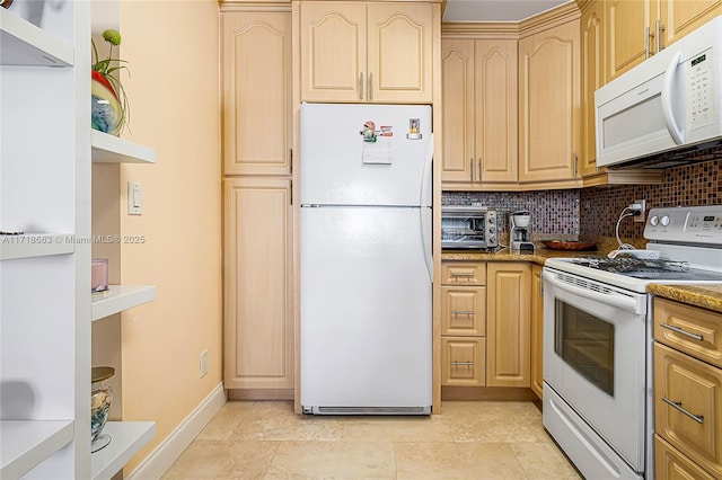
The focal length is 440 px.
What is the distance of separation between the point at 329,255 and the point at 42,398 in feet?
5.26

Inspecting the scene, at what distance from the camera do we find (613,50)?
2258mm

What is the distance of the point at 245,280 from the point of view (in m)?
2.61

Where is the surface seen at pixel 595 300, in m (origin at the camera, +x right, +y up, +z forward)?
(0.90, -0.23, 1.69)

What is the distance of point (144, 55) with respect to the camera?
1688 mm

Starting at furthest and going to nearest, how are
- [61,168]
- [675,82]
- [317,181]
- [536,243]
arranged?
[536,243] → [317,181] → [675,82] → [61,168]

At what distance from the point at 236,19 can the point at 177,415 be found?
85.6 inches

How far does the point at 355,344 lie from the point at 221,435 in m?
0.81

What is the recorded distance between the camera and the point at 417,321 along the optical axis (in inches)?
93.7

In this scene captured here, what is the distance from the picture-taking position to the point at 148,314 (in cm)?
172

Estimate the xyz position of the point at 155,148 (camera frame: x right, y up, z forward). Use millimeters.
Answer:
(-825, 369, 1776)

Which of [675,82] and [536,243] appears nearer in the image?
[675,82]

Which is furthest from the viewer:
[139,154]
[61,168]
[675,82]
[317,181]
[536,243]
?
[536,243]

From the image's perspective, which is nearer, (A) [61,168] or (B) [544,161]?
(A) [61,168]

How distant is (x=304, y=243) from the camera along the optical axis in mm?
2365

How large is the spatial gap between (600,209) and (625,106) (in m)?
1.02

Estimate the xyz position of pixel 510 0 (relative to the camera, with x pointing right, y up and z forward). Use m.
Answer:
(0.86, 1.38, 2.55)

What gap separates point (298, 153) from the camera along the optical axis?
95.3 inches

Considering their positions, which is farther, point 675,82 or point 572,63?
point 572,63

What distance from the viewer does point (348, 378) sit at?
93.6 inches

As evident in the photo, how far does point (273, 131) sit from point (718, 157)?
2.19 meters

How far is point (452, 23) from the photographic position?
9.27 feet

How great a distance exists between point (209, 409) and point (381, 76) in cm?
204
